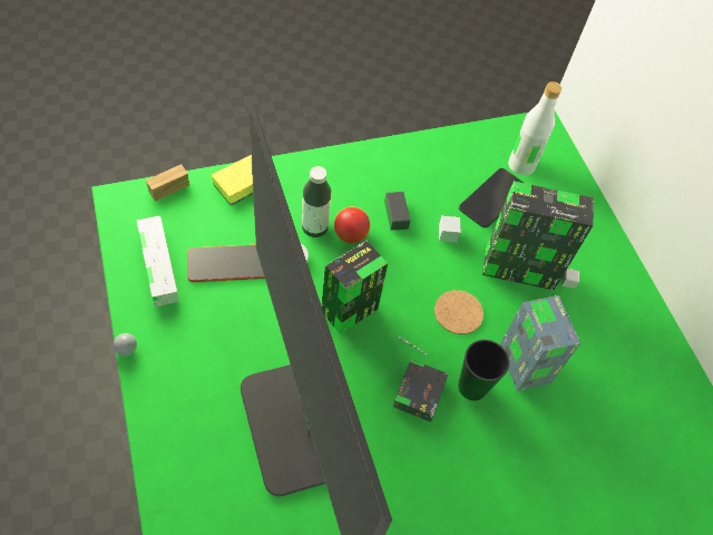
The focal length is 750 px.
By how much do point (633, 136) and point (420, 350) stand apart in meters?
0.598

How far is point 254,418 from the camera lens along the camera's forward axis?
1279 mm

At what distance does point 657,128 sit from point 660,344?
0.408 m

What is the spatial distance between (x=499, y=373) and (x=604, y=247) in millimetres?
429

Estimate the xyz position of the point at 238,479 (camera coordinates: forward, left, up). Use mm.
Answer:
(1232, 193, -348)

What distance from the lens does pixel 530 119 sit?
4.966 ft

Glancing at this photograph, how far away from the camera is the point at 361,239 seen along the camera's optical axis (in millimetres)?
1469

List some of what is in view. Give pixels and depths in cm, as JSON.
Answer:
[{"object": "cup", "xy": [484, 365], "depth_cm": 133.3}, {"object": "box", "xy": [157, 261], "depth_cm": 139.6}, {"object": "block", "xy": [167, 183], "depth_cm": 149.3}, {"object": "coaster", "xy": [458, 312], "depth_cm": 143.0}]

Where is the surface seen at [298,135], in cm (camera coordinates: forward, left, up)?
(272.0, 21.1, 47.7)

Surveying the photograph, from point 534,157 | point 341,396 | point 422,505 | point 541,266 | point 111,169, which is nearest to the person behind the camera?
point 341,396

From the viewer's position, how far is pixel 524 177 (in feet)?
5.337

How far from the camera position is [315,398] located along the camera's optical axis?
101.4 cm

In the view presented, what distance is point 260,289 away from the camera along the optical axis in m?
1.426

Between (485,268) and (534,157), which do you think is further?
(534,157)

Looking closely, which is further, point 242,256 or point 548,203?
point 242,256

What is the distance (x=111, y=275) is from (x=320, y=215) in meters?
0.408

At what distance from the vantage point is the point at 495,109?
2871 millimetres

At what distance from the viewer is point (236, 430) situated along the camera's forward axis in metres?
1.276
